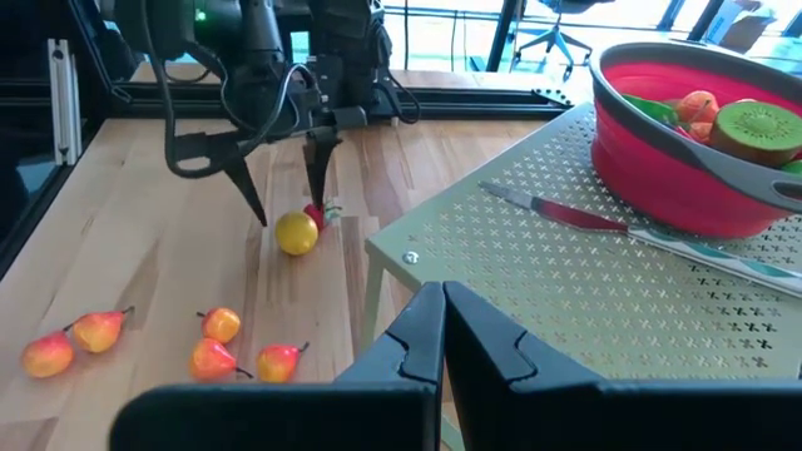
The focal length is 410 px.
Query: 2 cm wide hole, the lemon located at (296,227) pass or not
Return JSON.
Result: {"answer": false}
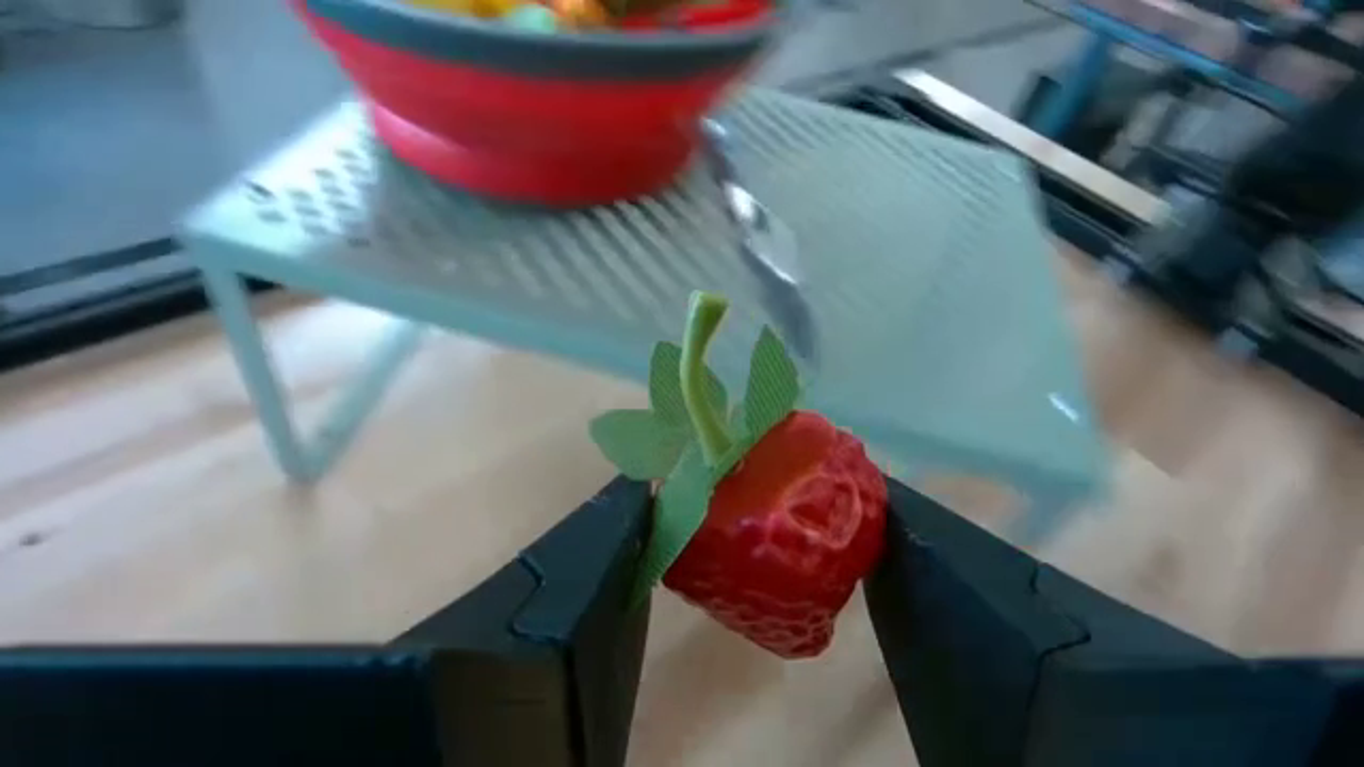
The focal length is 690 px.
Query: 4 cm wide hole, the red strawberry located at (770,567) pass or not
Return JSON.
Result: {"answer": true}
